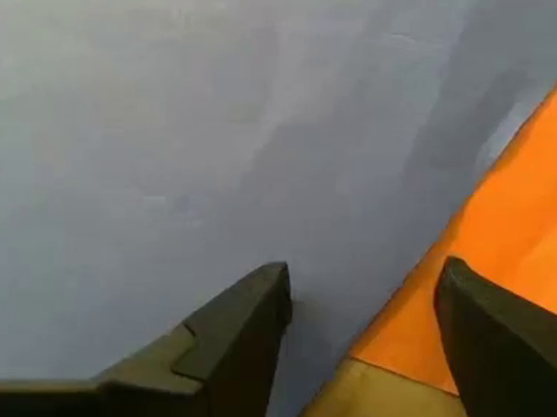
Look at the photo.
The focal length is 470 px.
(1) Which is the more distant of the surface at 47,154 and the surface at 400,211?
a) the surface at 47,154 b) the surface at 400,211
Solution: a
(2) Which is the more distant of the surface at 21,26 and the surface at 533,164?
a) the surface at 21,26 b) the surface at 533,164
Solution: a
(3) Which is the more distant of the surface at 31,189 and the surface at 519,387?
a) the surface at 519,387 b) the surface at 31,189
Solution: b
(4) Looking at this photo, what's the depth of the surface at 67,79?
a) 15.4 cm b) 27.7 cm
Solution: a
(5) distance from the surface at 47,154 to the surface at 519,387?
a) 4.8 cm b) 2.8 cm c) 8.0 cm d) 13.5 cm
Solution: d
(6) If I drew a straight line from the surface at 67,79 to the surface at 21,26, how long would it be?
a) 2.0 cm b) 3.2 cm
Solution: b
